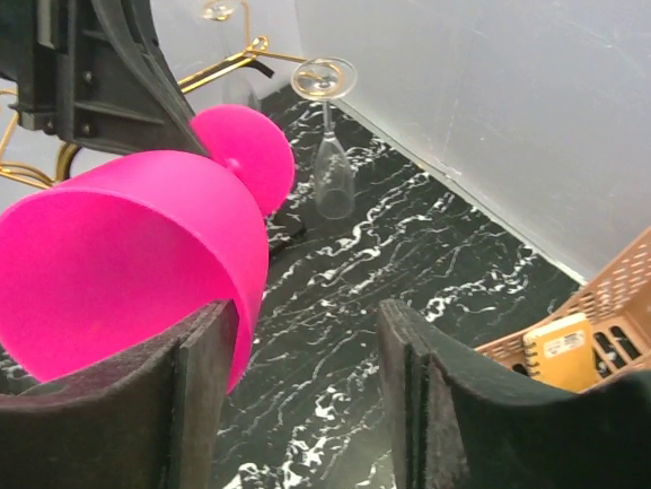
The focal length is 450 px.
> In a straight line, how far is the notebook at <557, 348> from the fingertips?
44.5 cm
